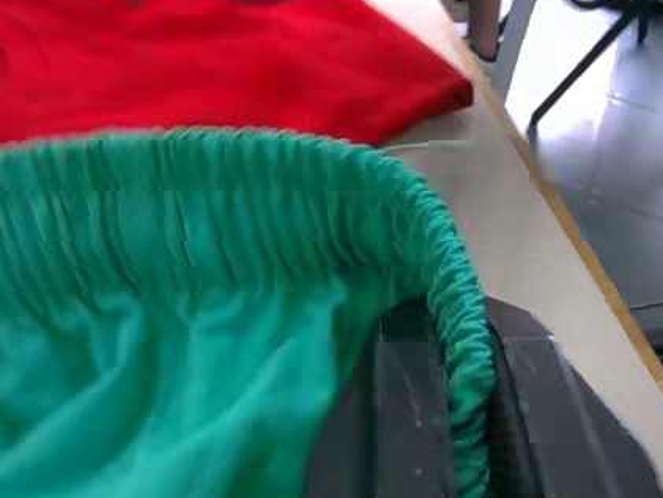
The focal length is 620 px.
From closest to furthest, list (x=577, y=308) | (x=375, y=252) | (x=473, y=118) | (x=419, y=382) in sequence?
1. (x=419, y=382)
2. (x=375, y=252)
3. (x=577, y=308)
4. (x=473, y=118)

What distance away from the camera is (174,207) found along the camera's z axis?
0.357ft

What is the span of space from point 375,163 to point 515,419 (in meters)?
0.047

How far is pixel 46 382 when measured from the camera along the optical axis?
11.1cm

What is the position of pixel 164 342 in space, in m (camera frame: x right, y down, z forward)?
(-0.030, 0.017, 0.112)

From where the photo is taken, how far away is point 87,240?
11.2 centimetres

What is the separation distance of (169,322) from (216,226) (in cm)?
2.0

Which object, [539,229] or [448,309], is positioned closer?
[448,309]

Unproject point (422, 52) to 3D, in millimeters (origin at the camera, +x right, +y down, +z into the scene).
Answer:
(49, -105, 329)

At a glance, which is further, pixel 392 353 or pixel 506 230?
pixel 506 230

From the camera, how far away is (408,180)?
91 millimetres

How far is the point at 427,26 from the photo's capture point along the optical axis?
37.5 centimetres

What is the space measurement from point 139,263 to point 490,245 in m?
0.164

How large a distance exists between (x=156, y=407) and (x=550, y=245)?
0.185m

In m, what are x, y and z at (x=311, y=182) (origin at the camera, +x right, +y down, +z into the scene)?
(-0.003, -0.011, 0.101)

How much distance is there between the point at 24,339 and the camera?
11.4 cm

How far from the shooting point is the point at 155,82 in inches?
11.77

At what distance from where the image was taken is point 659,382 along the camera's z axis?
19.9 cm

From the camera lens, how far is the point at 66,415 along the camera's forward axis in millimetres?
103

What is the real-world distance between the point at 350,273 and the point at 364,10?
29.5 centimetres

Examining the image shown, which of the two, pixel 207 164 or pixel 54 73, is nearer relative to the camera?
pixel 207 164

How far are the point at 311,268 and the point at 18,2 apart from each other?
0.313 m

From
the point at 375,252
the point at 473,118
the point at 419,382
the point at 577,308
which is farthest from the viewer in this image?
the point at 473,118
